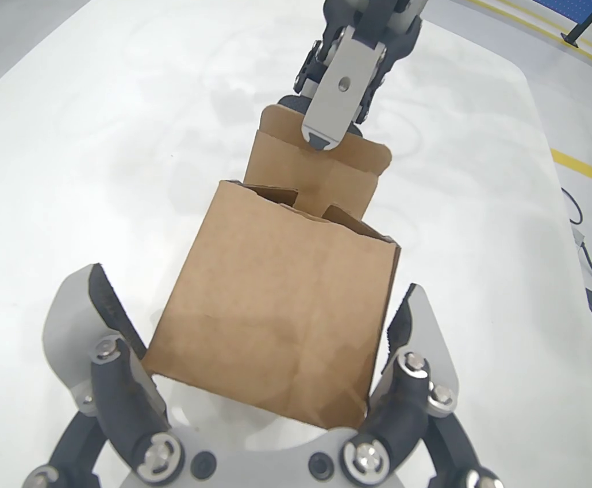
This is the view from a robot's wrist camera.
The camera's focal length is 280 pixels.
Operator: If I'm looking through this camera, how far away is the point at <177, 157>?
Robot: 22.3 centimeters
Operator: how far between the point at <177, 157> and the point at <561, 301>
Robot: 36.6 centimeters
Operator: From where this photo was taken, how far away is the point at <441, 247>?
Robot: 25.0 centimeters
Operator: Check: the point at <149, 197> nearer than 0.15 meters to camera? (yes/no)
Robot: No
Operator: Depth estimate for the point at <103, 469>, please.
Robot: 11.5 centimeters
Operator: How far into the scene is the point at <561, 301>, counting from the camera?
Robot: 26.0 centimeters
